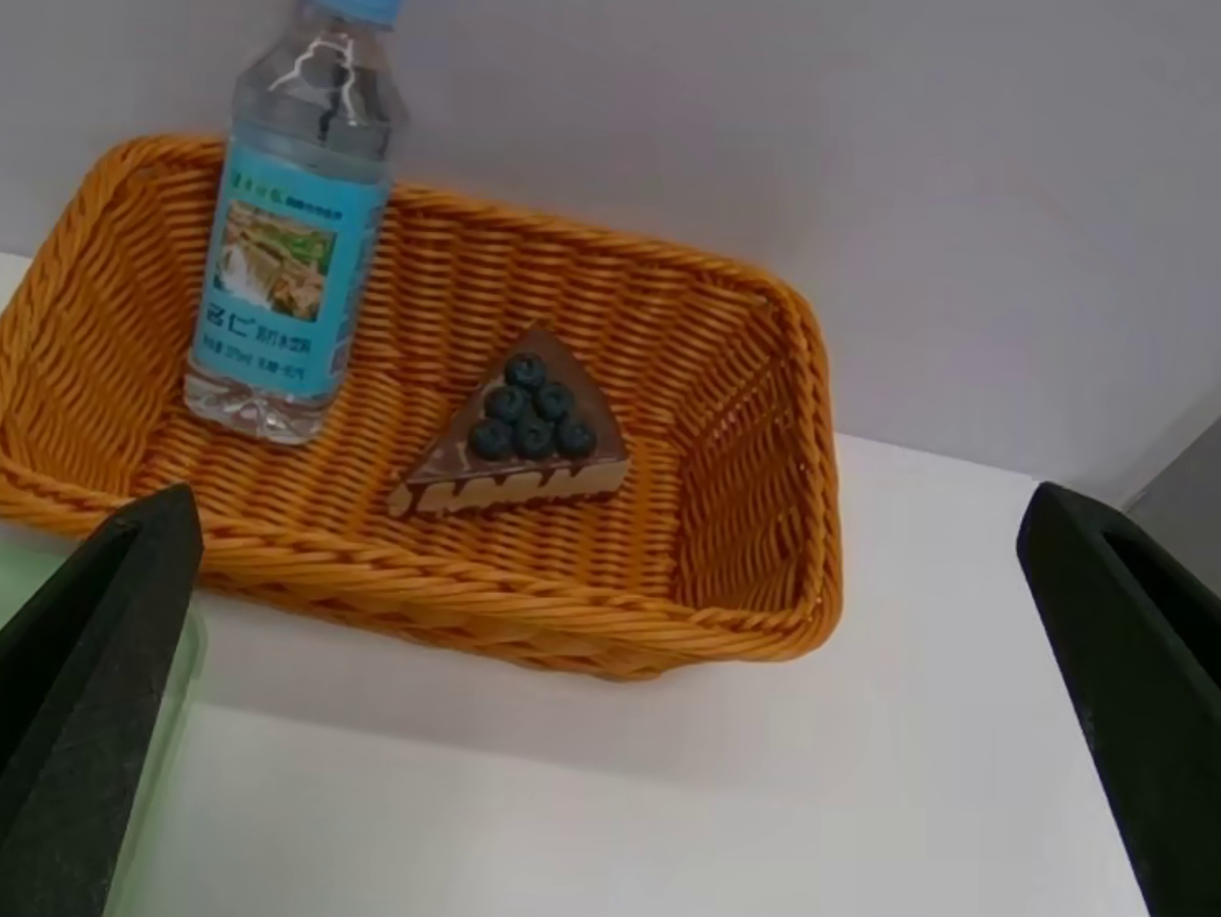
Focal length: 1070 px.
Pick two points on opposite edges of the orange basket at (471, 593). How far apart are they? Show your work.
Actual size ≈ 18.6 cm
Opposite edges: (369, 631), (471, 198)
Apparent size = sqrt((471 - 369)^2 + (631 - 198)^2) = 445 px
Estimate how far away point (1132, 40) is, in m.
0.38
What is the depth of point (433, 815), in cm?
38.0
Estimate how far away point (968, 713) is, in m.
0.45
